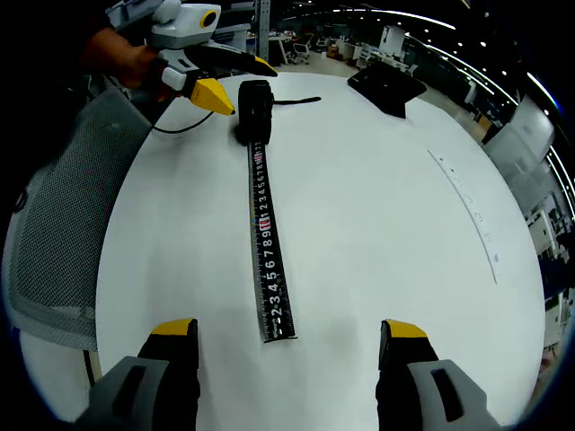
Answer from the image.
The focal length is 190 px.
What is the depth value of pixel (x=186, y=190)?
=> 21.0 cm
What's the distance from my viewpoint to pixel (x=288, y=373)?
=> 12.9 cm
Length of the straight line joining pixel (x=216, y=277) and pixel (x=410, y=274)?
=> 20.5 cm
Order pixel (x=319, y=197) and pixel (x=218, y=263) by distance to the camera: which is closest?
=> pixel (x=218, y=263)
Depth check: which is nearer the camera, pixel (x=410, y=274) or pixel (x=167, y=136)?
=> pixel (x=410, y=274)
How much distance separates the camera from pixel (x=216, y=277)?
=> 16.6 cm
